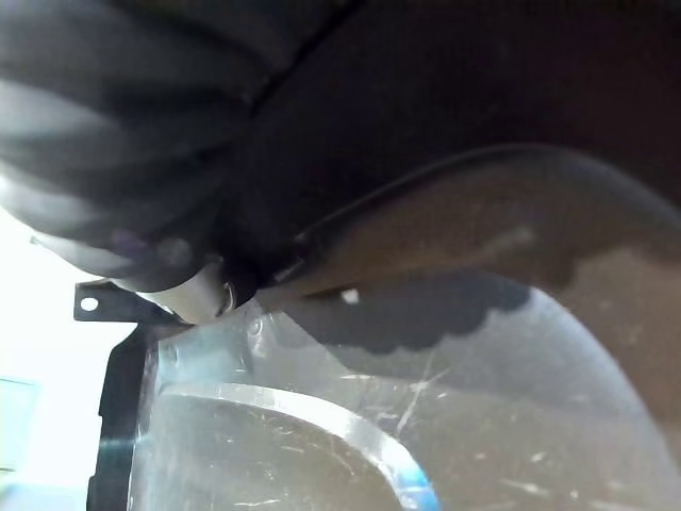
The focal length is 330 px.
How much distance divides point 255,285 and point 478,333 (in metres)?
0.065

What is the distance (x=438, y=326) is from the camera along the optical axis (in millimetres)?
80

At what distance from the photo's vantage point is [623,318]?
5.9 cm

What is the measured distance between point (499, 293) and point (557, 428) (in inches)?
1.08

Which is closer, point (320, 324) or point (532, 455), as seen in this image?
point (532, 455)

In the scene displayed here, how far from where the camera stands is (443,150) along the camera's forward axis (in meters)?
0.072

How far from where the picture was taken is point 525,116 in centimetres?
6.2

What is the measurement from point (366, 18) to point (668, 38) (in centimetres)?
4.6

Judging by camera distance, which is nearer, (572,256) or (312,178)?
(572,256)

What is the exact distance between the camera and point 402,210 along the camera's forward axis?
8.0cm

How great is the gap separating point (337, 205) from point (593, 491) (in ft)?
0.253

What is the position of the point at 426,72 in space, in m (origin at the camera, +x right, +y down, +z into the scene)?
(0.020, -0.038, 0.065)

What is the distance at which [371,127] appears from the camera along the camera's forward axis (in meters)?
0.073

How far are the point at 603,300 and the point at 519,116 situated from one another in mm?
37

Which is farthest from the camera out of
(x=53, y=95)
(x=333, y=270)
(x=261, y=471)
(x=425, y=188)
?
(x=261, y=471)

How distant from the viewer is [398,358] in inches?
3.41

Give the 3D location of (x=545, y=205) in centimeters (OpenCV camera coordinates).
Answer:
(4.3, -1.3, 6.6)

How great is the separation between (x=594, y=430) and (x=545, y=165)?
0.049 metres

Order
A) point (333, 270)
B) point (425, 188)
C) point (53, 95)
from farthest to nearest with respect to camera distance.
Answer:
1. point (333, 270)
2. point (425, 188)
3. point (53, 95)

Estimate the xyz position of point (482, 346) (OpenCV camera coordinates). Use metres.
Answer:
(0.035, 0.016, 0.074)

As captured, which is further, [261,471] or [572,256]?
[261,471]

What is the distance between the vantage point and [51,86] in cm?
4.7

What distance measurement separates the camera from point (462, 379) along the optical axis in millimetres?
76
